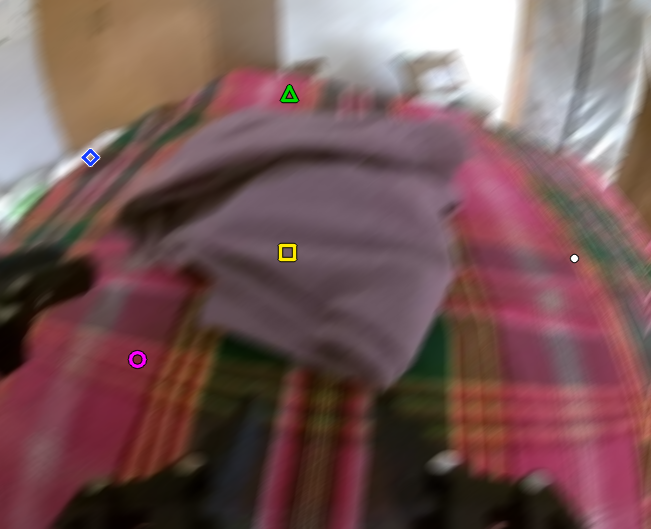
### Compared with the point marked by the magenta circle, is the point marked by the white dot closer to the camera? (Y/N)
N

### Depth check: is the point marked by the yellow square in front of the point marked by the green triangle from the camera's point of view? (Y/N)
Y

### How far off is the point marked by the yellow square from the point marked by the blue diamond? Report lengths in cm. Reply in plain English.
Looks like 39.9 centimeters.

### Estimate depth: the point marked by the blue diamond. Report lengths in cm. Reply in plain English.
I'd say 34.3 centimeters.

